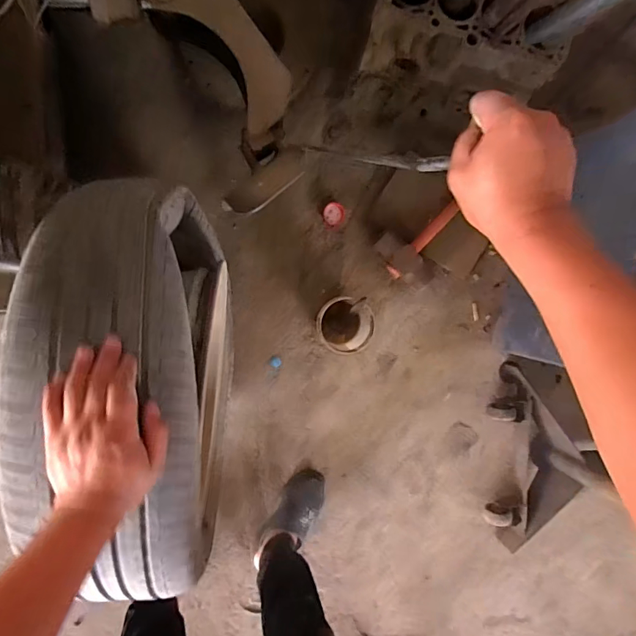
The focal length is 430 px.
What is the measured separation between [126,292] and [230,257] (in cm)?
55.4

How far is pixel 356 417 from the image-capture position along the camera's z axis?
108.6 centimetres

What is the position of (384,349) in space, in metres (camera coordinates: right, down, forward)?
(0.168, 0.080, 1.090)

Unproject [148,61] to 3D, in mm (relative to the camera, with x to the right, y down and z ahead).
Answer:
(-383, -579, 974)

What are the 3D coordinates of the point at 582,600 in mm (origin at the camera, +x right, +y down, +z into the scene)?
(731, 782, 1193)

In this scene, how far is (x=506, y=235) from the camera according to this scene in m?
0.34

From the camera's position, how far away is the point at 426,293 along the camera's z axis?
1.09 metres

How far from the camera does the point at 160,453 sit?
42.8 centimetres

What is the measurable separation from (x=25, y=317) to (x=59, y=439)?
0.13 meters

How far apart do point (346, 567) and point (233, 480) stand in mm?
374

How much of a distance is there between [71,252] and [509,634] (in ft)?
4.67

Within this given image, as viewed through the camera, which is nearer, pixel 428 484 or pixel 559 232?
pixel 559 232

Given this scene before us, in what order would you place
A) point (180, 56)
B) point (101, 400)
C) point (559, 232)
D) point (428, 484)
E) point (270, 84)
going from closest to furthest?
point (559, 232) → point (101, 400) → point (270, 84) → point (180, 56) → point (428, 484)

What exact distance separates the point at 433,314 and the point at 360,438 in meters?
0.37

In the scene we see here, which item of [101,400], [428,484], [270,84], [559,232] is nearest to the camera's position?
[559,232]

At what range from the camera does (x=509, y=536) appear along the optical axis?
1128mm

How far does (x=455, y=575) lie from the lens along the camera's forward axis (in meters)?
1.17

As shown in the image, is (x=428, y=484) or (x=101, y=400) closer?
(x=101, y=400)

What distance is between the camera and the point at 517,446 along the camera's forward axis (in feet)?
3.71

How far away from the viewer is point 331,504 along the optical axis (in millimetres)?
1094

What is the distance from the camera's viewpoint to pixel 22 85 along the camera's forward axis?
2.003 ft

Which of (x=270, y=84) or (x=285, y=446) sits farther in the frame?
(x=285, y=446)

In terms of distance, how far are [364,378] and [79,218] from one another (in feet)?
2.46
